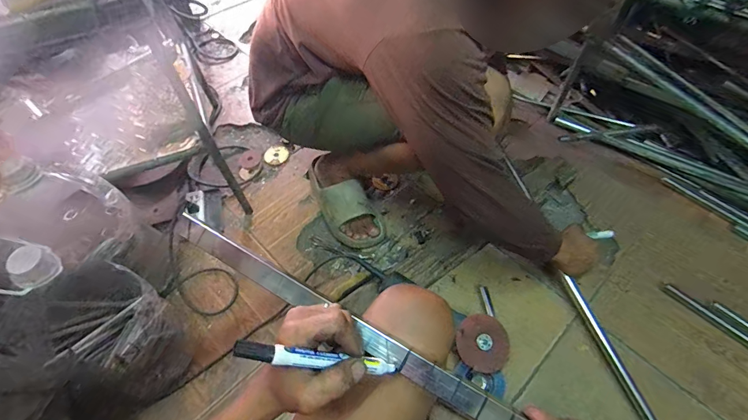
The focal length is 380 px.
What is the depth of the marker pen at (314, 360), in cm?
32.9
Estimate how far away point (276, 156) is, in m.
1.08
